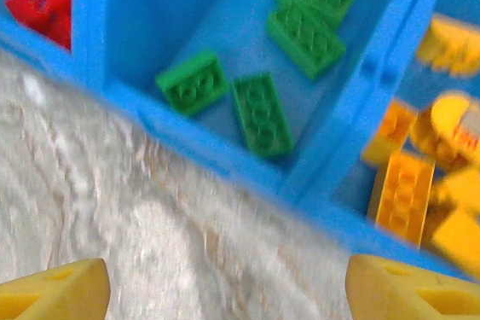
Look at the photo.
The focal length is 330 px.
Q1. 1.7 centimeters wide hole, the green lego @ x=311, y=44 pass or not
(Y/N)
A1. N.

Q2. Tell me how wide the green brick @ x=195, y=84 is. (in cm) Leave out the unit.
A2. 4.8

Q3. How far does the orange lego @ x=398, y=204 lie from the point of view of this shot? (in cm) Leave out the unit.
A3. 22.7

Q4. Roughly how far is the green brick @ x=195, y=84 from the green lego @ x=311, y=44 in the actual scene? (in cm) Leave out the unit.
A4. 10.0

